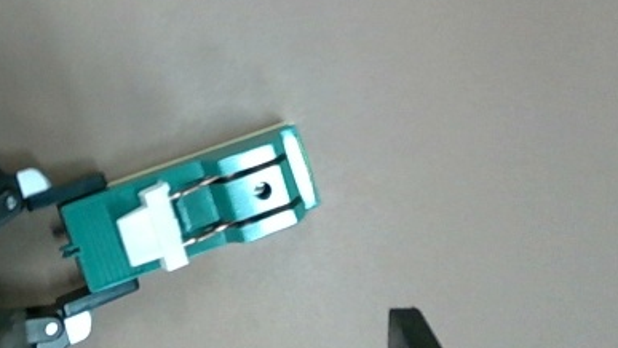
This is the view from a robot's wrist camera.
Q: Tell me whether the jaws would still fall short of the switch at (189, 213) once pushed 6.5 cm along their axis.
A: Yes.
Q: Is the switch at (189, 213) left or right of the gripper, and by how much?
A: 1.6 cm to the left.
